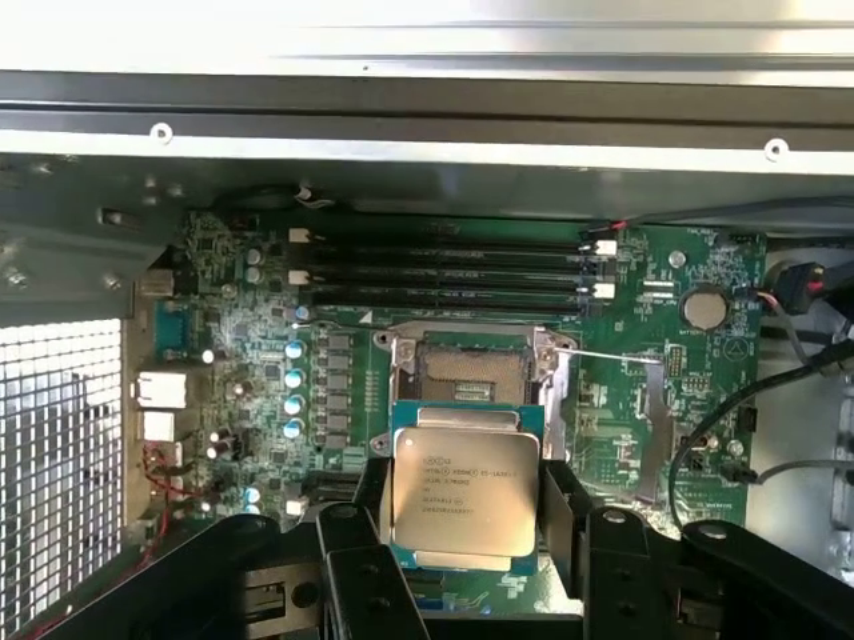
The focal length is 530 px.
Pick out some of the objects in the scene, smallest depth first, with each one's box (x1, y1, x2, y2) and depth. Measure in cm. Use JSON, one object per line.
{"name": "metal CPU socket", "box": [392, 427, 539, 559], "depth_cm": 14.2}
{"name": "black cable", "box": [624, 196, 854, 227], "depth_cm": 18.9}
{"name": "black cable", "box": [754, 460, 854, 484], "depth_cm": 23.4}
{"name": "black cable connector", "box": [771, 263, 825, 315], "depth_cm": 23.7}
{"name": "black cable", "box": [755, 291, 809, 365], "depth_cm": 23.8}
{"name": "black cable", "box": [667, 365, 818, 529], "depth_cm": 24.0}
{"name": "black cable", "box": [208, 184, 299, 213], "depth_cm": 24.9}
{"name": "black cable connector", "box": [719, 461, 759, 484], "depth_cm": 25.8}
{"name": "black RAM slot", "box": [291, 251, 603, 275], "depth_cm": 26.8}
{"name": "black RAM slot", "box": [310, 269, 582, 295], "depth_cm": 26.9}
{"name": "black RAM slot", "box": [311, 288, 584, 315], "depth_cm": 27.5}
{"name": "black cable", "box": [766, 235, 854, 252], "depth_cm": 27.6}
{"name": "green motherboard", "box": [155, 208, 765, 613], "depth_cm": 27.9}
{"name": "black cable", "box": [761, 327, 833, 347], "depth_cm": 28.1}

